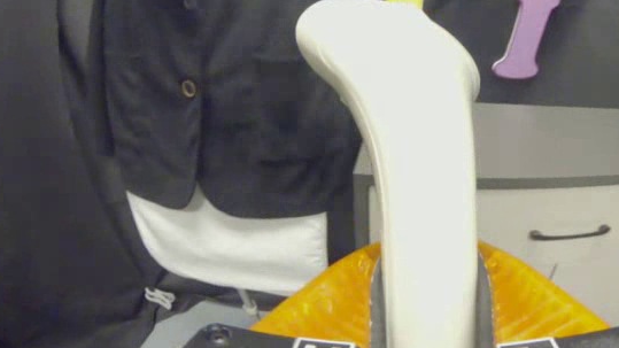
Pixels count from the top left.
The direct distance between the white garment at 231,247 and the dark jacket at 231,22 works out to 14.2 in.
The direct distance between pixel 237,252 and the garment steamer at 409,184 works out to 19.0 in.
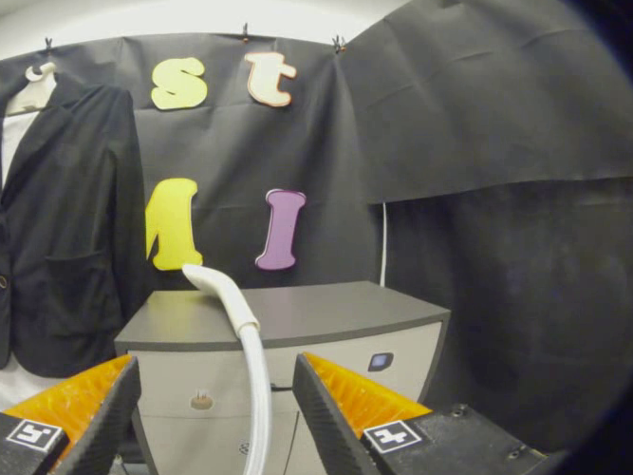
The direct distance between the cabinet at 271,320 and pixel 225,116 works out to 32.5 in.
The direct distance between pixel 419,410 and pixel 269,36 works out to 55.4 in.
